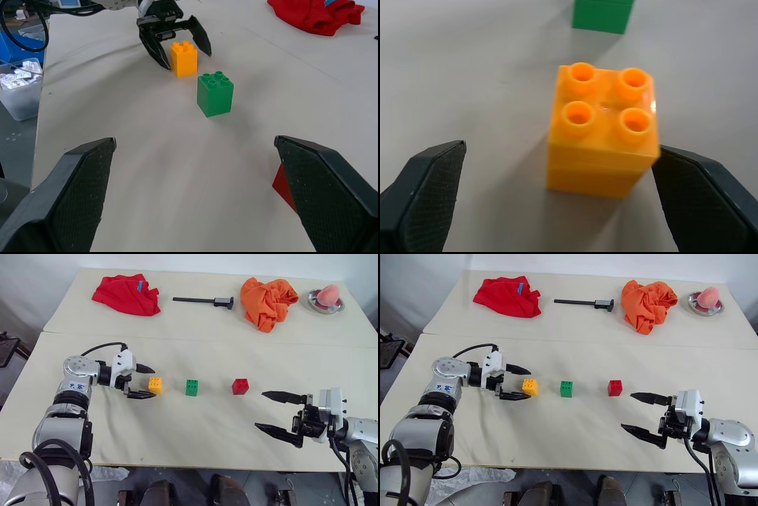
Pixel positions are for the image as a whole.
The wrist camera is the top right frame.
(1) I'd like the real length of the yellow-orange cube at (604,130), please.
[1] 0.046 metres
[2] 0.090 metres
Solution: 1
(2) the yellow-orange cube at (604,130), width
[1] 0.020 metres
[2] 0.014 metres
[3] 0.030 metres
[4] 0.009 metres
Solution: 3
